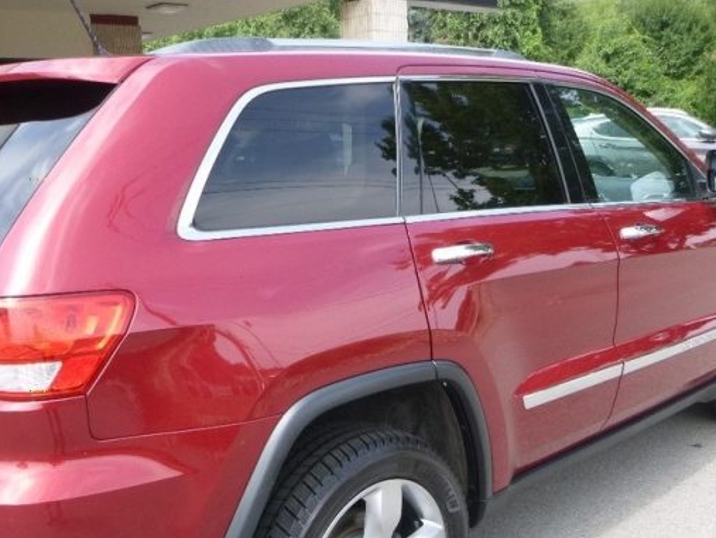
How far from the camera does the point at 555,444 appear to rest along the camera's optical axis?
2.97 metres

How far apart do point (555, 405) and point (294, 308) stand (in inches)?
49.9

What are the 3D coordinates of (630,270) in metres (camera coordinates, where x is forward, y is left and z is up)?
(3.23, -1.04, -0.01)

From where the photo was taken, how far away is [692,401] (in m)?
3.81

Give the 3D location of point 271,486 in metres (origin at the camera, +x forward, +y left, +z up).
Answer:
(1.99, 0.21, -0.53)

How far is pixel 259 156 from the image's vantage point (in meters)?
2.18

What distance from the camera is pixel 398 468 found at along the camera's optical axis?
228 centimetres

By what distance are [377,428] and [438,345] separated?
297mm

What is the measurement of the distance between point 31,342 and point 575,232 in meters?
1.95

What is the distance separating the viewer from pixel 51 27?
12.4 meters

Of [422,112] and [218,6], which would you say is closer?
[422,112]

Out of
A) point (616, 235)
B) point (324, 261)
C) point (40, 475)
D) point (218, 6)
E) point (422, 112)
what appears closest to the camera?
point (40, 475)

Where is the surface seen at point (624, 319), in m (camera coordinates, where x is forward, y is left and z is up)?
(3.22, -1.02, -0.20)

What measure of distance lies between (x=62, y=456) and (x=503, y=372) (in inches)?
56.2

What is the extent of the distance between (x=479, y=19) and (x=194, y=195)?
36.5 m

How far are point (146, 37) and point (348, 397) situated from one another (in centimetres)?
1520

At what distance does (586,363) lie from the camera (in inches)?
119

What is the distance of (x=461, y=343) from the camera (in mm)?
2459

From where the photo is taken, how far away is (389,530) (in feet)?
7.58

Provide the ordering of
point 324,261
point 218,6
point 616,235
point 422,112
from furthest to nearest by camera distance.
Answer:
point 218,6 → point 616,235 → point 422,112 → point 324,261

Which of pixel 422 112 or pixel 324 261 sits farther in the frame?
pixel 422 112

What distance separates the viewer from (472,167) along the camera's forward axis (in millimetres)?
2755

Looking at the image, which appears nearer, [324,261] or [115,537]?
[115,537]
